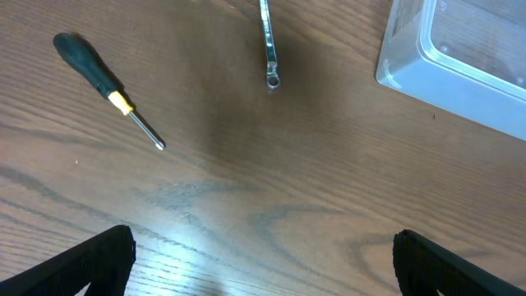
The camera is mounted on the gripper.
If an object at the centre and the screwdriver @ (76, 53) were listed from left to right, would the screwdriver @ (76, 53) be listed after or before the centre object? Before.
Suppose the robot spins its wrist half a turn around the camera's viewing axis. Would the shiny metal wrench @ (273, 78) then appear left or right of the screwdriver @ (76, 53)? Left.
